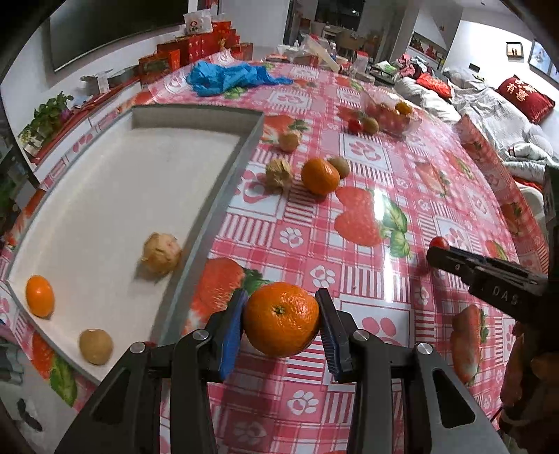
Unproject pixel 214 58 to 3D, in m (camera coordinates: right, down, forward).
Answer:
(-0.179, -0.482, 0.406)

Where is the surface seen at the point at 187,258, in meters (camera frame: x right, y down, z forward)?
(-0.071, 0.014, 0.151)

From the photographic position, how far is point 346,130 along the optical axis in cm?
29.2

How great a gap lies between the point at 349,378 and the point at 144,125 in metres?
0.360

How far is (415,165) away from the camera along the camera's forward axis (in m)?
0.276

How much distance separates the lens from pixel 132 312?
0.121 meters

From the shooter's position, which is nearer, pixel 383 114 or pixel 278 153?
pixel 278 153

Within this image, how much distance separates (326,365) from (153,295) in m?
0.130

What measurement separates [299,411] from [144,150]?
0.996 ft

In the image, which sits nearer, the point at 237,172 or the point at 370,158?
the point at 237,172

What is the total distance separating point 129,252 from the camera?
0.475 feet

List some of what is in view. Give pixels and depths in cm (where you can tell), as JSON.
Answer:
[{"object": "orange mandarin", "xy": [281, 320], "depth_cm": 9.0}, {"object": "kiwi", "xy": [96, 346]}, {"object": "white tray", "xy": [195, 244], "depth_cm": 12.3}, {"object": "papery husked fruit", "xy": [161, 253], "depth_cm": 12.6}, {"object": "tomato", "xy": [439, 242], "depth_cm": 16.4}, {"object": "small mandarin", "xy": [39, 296]}]

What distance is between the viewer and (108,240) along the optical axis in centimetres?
14.6

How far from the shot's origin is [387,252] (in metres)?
0.180

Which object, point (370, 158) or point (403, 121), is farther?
point (403, 121)

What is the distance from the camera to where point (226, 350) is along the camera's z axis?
7.1 cm

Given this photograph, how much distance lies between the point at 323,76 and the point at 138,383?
0.667m

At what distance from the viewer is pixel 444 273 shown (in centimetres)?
17.6
